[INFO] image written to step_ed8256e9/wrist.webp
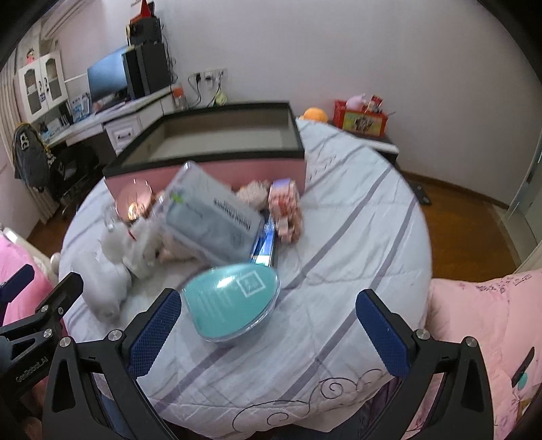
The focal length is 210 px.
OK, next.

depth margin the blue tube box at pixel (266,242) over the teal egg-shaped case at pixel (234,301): 6 centimeters
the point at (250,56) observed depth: 99 centimeters
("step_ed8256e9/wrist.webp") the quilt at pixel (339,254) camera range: 19 centimeters
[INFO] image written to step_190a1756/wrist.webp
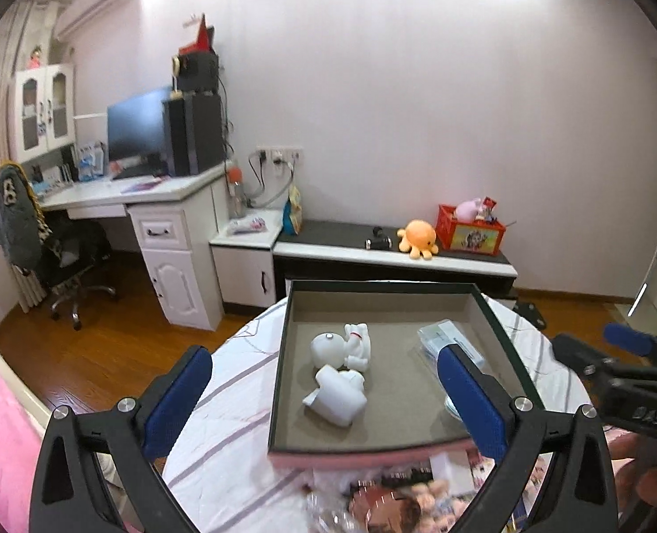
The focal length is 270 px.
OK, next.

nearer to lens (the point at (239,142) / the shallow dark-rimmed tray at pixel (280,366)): the shallow dark-rimmed tray at pixel (280,366)
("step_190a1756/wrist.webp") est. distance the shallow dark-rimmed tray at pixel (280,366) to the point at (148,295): 160 centimeters
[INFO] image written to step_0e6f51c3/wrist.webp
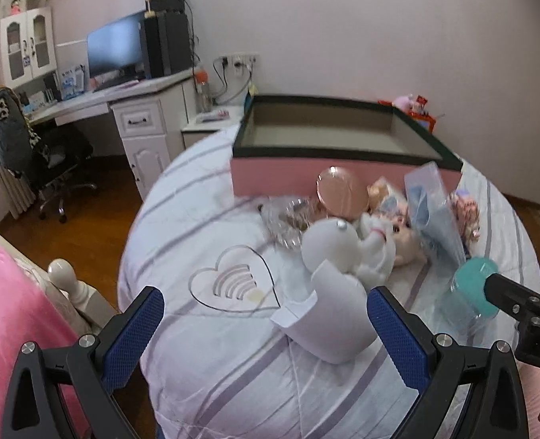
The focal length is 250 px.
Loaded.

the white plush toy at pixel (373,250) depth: 16 centimeters
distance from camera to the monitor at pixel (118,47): 104 centimeters
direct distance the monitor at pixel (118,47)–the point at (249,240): 168 centimeters
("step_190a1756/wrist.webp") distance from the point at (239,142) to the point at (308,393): 135 centimeters
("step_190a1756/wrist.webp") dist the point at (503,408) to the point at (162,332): 150 centimeters
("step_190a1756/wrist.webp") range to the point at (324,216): 146 centimeters
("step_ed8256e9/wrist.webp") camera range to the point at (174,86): 110 centimeters
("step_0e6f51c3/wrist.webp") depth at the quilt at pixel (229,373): 13 centimeters
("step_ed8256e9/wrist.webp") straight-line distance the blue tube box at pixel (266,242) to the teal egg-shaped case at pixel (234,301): 7 centimeters
